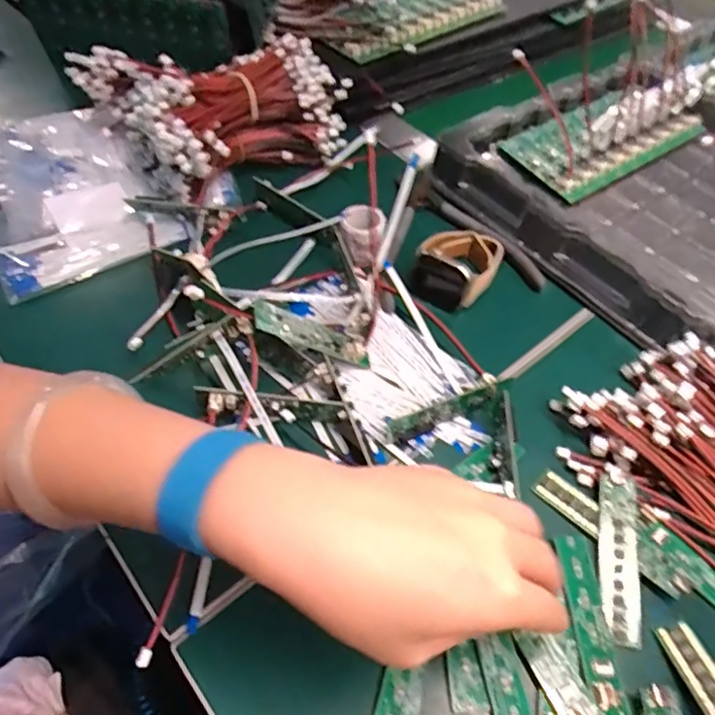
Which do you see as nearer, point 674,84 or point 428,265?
point 428,265

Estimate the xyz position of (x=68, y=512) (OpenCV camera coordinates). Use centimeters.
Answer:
(-11.3, 6.0, 22.0)

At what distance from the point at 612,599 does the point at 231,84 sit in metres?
0.407

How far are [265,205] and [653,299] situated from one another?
280 mm

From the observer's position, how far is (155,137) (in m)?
0.373

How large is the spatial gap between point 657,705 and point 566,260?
27.1cm

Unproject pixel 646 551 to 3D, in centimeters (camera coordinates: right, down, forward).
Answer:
(14.8, 9.9, 29.0)

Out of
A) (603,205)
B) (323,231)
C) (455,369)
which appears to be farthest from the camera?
(603,205)

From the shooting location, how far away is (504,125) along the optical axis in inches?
18.60

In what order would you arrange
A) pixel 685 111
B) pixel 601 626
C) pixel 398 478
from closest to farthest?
pixel 398 478 < pixel 601 626 < pixel 685 111

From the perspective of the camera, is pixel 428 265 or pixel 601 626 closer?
pixel 601 626

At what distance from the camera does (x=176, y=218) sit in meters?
0.413

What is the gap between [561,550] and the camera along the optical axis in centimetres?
29.0

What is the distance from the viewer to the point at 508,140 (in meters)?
0.491

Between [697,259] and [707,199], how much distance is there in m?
0.085

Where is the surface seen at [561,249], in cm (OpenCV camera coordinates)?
(14.8, -7.9, 41.1)

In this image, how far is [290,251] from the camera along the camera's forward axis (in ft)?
1.285

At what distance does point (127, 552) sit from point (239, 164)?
0.972ft

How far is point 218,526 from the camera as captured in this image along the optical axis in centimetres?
18.5

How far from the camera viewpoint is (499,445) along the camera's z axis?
319mm

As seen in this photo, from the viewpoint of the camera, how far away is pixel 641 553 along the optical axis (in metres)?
0.289

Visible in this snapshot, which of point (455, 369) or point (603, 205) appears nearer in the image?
point (455, 369)

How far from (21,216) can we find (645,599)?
452 millimetres
